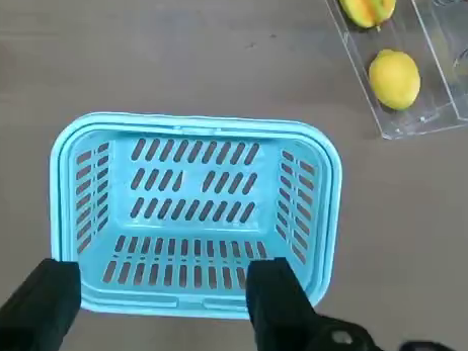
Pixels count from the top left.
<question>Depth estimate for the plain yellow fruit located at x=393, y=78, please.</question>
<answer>From where the picture was taken, the plain yellow fruit located at x=393, y=78 is about 0.533 m away.</answer>
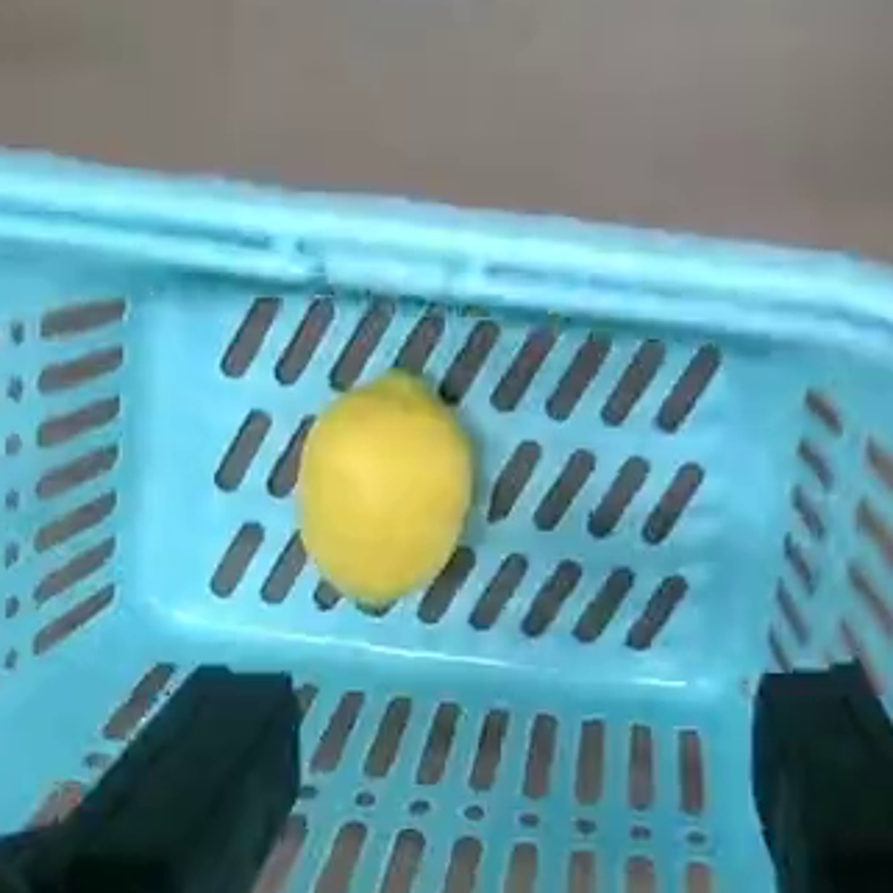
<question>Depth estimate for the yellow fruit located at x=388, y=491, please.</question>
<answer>From where the picture was taken, the yellow fruit located at x=388, y=491 is about 0.378 m away.</answer>
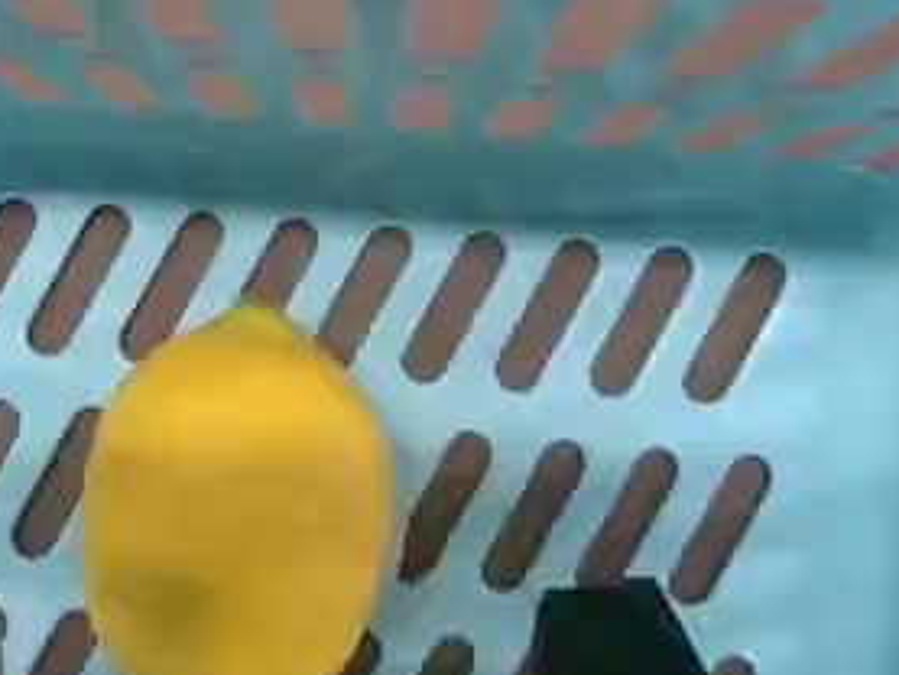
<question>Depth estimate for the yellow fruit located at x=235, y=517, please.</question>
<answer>From where the picture was taken, the yellow fruit located at x=235, y=517 is about 0.234 m away.</answer>
